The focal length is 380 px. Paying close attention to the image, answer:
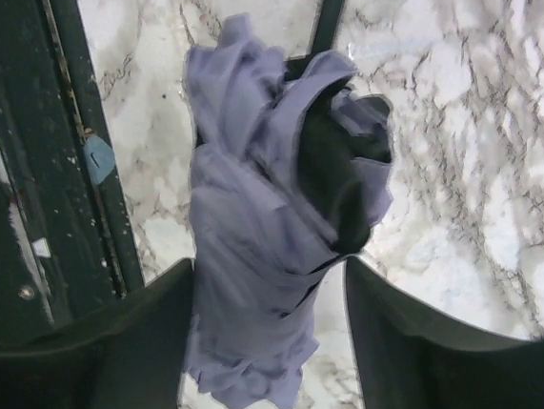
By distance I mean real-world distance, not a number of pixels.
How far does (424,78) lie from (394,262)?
0.140m

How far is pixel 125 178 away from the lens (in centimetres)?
30.3

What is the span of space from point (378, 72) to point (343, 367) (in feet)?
0.786

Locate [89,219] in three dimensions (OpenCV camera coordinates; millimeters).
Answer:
(-152, 13, 314)

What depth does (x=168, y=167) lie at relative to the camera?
298 mm

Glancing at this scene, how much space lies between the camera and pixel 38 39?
0.290m

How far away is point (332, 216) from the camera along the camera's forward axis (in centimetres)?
11.7

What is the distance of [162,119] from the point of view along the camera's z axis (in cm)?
29.2

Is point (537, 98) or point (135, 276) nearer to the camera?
point (537, 98)

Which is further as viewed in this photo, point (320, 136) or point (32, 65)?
point (32, 65)

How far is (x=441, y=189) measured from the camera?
27.9 cm

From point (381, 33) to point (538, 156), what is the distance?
14.7 centimetres

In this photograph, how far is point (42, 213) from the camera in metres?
0.315

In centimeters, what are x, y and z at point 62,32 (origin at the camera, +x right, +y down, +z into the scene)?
(-15.8, -12.9, 28.9)

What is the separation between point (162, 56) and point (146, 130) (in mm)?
56

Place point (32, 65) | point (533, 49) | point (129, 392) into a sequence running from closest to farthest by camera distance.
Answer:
1. point (129, 392)
2. point (533, 49)
3. point (32, 65)

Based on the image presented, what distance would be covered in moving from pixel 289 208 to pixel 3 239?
308 millimetres

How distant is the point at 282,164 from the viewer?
0.389 feet

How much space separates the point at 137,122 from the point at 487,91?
10.28 inches

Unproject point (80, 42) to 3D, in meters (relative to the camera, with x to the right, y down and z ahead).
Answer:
(-0.145, -0.122, 0.289)

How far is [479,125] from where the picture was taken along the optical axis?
0.881 feet

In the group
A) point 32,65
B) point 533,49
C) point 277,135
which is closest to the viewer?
point 277,135

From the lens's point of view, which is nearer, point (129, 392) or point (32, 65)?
point (129, 392)
